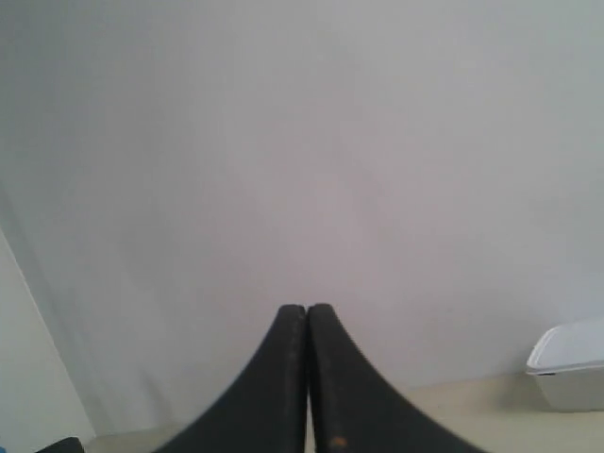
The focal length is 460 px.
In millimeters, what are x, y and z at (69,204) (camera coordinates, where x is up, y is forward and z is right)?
(9, 1013, -499)

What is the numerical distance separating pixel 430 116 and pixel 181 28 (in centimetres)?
46.7

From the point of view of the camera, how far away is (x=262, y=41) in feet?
2.592

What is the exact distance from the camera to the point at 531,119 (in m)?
0.653

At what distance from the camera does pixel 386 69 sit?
72.8 centimetres

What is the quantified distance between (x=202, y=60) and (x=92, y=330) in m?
0.661

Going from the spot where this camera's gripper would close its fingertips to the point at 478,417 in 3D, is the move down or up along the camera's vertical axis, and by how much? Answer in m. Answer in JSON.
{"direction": "down", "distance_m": 0.269}

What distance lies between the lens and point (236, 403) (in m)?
0.073

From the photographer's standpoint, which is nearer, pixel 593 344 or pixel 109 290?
pixel 593 344

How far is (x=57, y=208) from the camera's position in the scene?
1.026 m

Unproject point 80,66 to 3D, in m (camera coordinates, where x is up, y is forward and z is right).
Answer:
(0.281, 0.931, -0.436)

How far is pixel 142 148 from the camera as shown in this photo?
0.920 metres

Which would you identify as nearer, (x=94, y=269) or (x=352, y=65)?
(x=352, y=65)

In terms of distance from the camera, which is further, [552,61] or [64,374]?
[64,374]

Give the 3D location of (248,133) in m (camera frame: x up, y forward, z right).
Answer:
(0.135, 0.836, -0.093)

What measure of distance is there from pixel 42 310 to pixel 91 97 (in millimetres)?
526

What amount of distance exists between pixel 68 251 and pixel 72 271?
0.046m

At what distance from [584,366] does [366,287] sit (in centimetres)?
33.9

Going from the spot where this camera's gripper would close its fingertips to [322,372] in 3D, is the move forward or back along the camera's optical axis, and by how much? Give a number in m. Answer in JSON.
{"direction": "back", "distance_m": 0.035}

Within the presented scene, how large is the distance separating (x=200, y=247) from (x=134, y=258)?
166mm

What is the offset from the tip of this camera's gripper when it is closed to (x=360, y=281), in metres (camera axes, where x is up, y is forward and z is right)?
(-0.096, 0.701, 0.104)

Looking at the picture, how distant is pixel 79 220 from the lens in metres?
1.012

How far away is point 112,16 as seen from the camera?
0.883m

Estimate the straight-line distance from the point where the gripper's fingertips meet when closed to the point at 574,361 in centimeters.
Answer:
62.1

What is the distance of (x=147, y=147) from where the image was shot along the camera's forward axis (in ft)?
3.005
